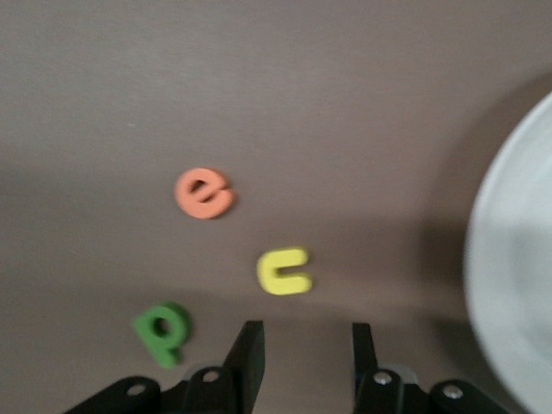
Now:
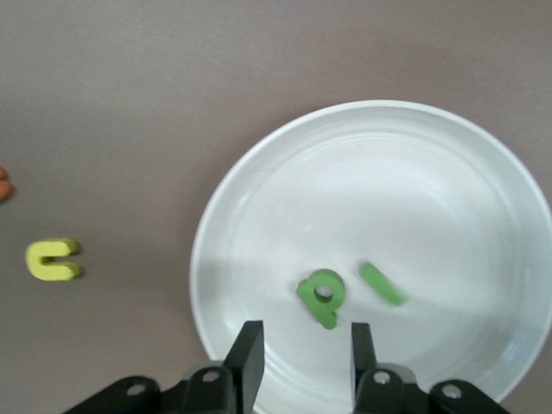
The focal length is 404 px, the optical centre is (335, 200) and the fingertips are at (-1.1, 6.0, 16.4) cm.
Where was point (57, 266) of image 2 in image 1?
[291, 278]
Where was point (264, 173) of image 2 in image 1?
[540, 139]
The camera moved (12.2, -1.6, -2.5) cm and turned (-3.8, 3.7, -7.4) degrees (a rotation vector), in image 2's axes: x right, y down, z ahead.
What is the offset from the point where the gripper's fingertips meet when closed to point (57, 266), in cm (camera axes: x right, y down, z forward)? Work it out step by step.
Same point in image 1: (291, 278)
Lens distortion: small
Without the rotation = (291, 278) rotated by (3.8, -3.7, 7.4) degrees = (257, 243)
Shift in x = 257 - 57 = 200 px
Pixels from centre = 257 - 335 = -78 px
Depth = (focal length · move right - pixels from centre · move ahead) / shift = (404 · 12.2 - (-78) · (-2.5)) / 200 = (4928.8 - 195) / 200 = 4733.8 / 200 = 23.7 cm
Right of the camera ≈ -16.5 cm
Down from the camera ≈ 4.0 cm
Offset = (right, down, depth) - fingertips = (-16.5, 4.0, 23.7) - (-1.1, 6.0, 16.4) = (-15.4, -2.0, 7.3) cm
Is that point where the fingertips would close? no
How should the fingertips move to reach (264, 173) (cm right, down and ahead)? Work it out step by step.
Same point in image 1: (540, 139)
Lens distortion: small
Without the rotation = (540, 139) rotated by (3.8, -3.7, 7.4) degrees = (518, 139)
Shift in x = 518 - 264 = 254 px
Pixels from centre = 518 - 335 = 183 px
Depth = (focal length · move right - pixels from centre · move ahead) / shift = (404 · 12.2 - 183 · (-2.5)) / 254 = (4928.8 - (-457.5)) / 254 = 5386.3 / 254 = 21.2 cm
Right of the camera = (x - centre x) · depth / focal length = (264 - 335) · 21.2 / 404 = -3.7 cm
Down from the camera = (y - centre y) · depth / focal length = (173 - 200) · 21.2 / 404 = -1.4 cm
Offset = (right, down, depth) - fingertips = (-3.7, -1.4, 21.2) - (-1.1, 6.0, 16.4) = (-2.6, -7.4, 4.8) cm
Is that point where the fingertips would close? no
